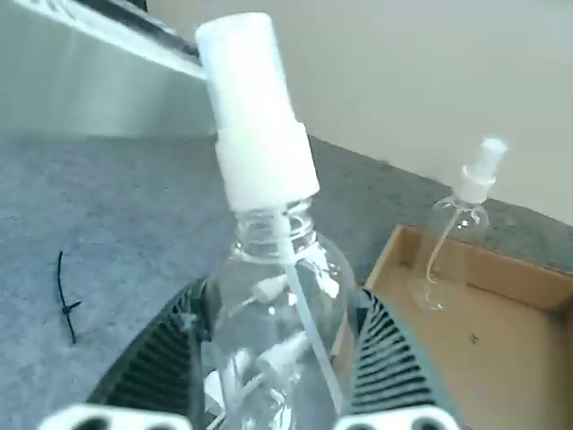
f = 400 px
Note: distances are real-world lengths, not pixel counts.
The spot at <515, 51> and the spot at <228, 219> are 13 in apart.
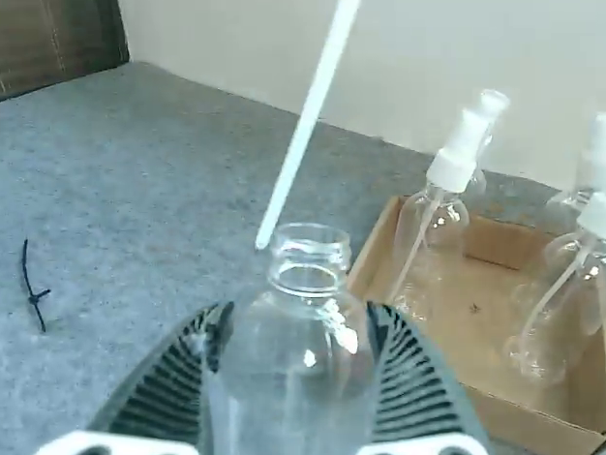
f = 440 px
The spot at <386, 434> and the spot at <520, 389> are 9 in apart.
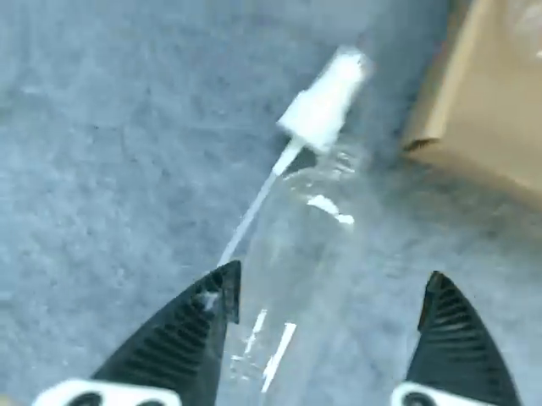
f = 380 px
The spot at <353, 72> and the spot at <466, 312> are 4 in apart.
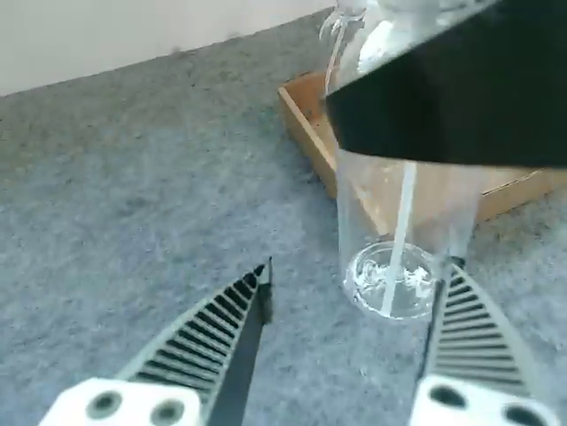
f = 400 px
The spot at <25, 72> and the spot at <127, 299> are 12 in apart.
